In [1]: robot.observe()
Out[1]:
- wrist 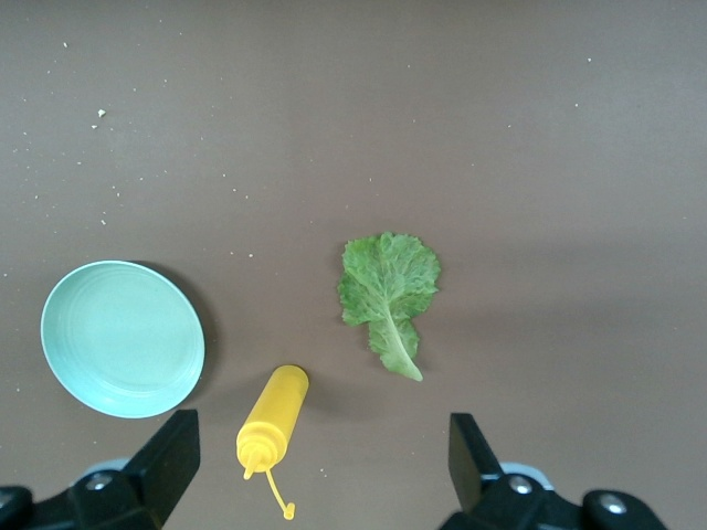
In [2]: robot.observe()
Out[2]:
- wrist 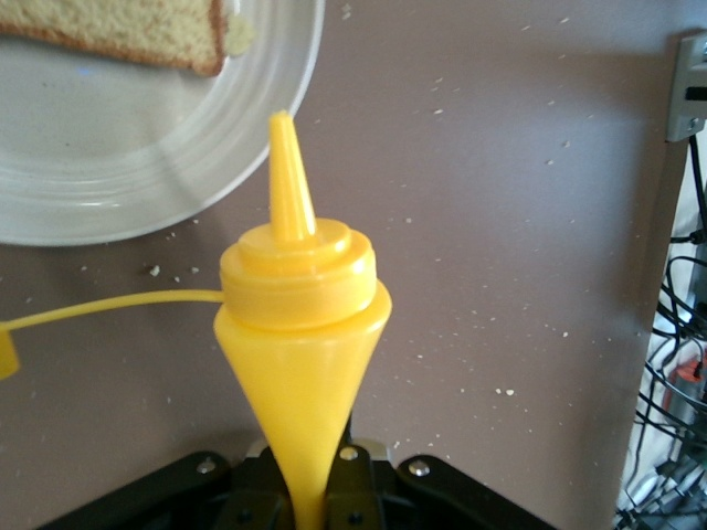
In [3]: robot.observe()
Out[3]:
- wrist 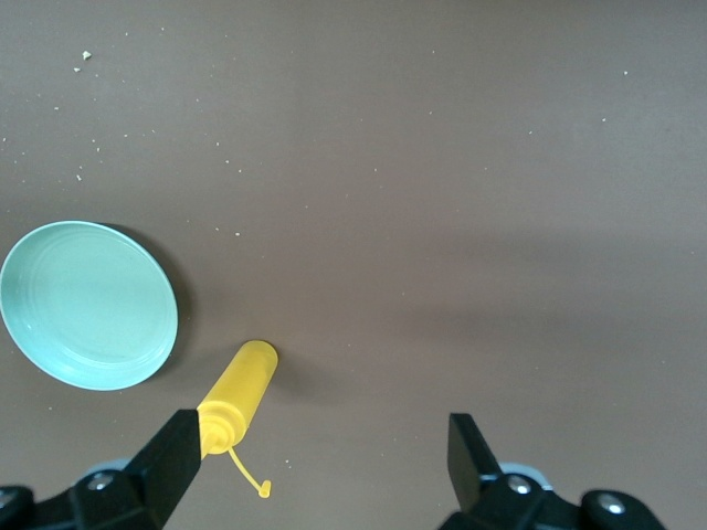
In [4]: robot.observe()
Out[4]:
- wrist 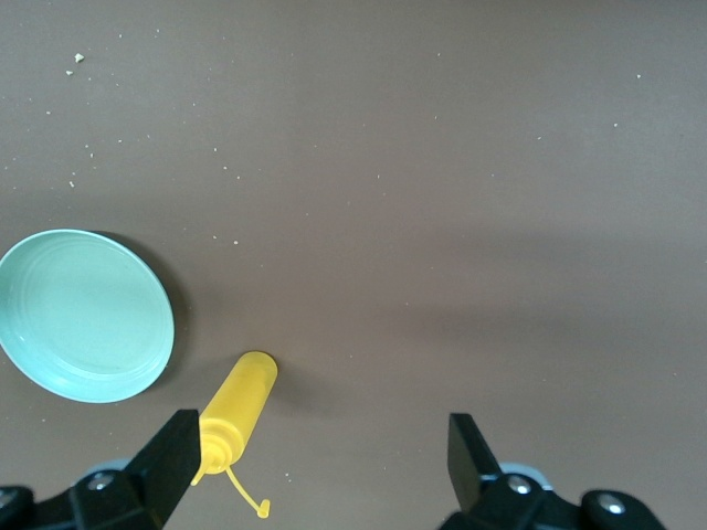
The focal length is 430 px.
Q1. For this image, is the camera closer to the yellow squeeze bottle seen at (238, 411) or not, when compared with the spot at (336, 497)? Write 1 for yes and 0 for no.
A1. 1

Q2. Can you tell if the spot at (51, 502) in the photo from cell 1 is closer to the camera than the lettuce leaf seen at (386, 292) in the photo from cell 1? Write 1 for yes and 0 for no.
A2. 1

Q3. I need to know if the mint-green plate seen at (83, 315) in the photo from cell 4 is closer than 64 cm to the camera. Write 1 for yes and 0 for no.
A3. 1

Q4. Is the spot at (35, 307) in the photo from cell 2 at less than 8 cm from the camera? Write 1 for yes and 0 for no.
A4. 0

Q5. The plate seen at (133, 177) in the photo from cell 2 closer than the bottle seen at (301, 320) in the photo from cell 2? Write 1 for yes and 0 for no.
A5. 0

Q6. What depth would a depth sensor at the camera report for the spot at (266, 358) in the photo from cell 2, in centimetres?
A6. 10.1 cm

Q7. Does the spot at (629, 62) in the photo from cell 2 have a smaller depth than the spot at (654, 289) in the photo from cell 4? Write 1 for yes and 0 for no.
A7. 1

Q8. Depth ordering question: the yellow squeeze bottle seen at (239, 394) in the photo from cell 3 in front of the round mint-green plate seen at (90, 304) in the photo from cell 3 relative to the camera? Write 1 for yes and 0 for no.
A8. 1

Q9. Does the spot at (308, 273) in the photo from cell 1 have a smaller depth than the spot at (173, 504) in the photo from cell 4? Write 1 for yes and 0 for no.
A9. 0

